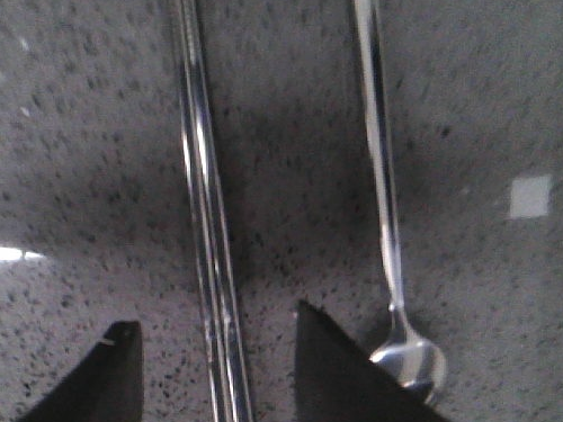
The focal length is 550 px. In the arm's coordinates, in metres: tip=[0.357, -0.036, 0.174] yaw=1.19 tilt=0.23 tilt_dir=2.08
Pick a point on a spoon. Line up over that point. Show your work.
Spoon: at (409, 356)
Where the gripper would land: (195, 276)
Offset right in the picture ≈ 0.073 m
Offset up in the picture ≈ -0.034 m
Picture right, in the arm's axes = (cos(yaw), sin(yaw)) = (cos(1.19), sin(1.19)) = (0.372, 0.928)
Picture up, in the arm's axes = (-sin(yaw), cos(yaw)) = (-0.928, 0.372)
Move = offset right * picture right + offset up * picture up = 0.073 * (0.372, 0.928) + (-0.034) * (-0.928, 0.372) = (0.059, 0.055) m
Goal = tip + move = (0.357, -0.036) + (0.059, 0.055) = (0.416, 0.019) m
Length of the move = sqrt(0.059^2 + 0.055^2) = 0.081 m
Lined up to begin with (within 0.02 m)? 0.081 >= 0.02, so no
